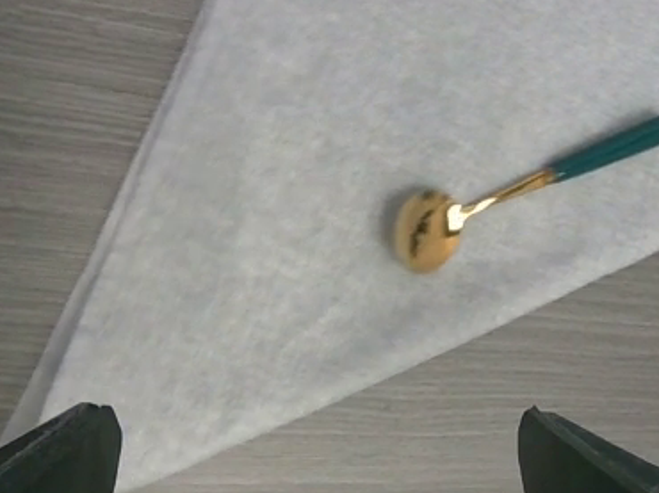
1. Looking at the image, is the spoon located at (431,219) situated on the gripper's left or right?
right
2. Distance from the end of the fingers to the cloth located at (385,50), please.
24.9 cm
3. What's the approach distance from the fingertips to the spoon located at (431,219)?
17.8 cm
